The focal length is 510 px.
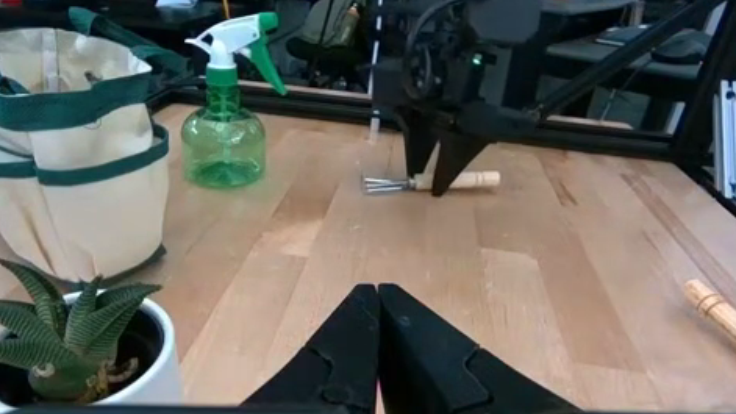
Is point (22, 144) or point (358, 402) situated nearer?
point (358, 402)

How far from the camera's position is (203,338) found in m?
0.318

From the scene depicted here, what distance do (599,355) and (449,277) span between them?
119mm

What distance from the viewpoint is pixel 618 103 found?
1117mm

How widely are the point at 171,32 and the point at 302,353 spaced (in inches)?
84.45

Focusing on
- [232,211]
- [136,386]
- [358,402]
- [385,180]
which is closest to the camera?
[358,402]

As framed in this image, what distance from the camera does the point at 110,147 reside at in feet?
0.877

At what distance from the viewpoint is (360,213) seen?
0.499 meters

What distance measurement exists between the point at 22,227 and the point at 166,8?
2215mm

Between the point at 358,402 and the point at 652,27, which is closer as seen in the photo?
the point at 358,402

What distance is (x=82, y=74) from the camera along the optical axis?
0.328 m

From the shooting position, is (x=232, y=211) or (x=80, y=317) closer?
(x=80, y=317)

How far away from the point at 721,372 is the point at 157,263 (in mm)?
407

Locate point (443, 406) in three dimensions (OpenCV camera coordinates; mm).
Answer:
(9, 25, 63)

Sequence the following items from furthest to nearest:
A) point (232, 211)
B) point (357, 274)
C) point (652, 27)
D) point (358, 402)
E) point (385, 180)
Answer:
point (652, 27) → point (385, 180) → point (232, 211) → point (357, 274) → point (358, 402)

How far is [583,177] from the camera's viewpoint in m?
0.651

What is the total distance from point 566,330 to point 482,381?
338 mm

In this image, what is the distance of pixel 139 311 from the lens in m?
0.224

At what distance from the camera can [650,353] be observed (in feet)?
1.183

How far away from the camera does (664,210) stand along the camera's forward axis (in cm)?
58.7

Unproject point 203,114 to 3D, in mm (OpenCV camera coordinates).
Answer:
(-165, -92, 494)

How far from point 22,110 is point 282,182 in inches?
12.58

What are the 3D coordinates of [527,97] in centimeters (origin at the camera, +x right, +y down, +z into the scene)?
(36.9, -25.6, 122.5)
